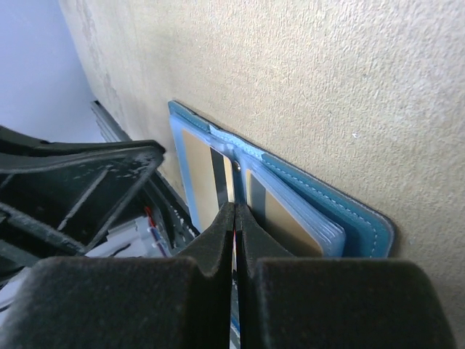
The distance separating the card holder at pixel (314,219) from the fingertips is 5.8 centimetres.
